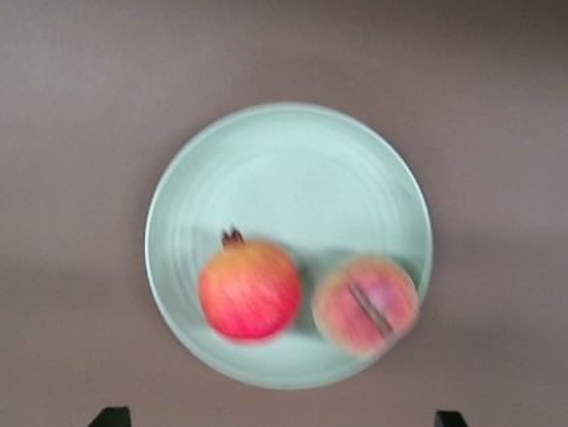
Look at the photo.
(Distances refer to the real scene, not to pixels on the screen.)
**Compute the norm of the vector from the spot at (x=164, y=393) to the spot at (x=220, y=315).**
13.4 cm

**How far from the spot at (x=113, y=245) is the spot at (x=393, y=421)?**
28.6 cm

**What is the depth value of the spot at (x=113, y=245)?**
43.4 cm

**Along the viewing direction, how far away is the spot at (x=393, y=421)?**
44.8 cm

